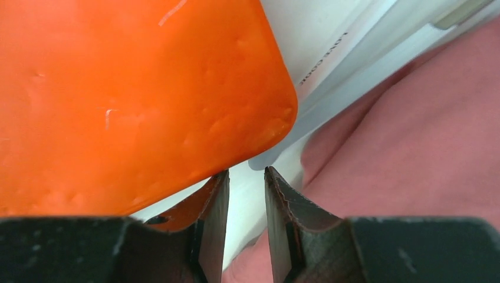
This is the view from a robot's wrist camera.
Prompt: right shift needed to reach the pink cloth seen at 412,130? (Y/N)
Response: Y

